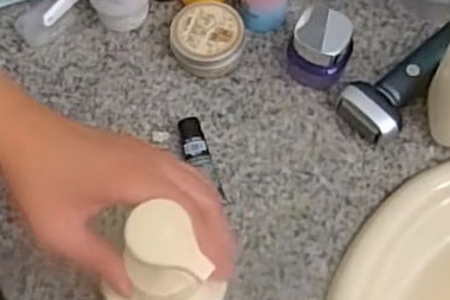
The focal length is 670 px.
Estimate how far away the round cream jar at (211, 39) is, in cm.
62.6
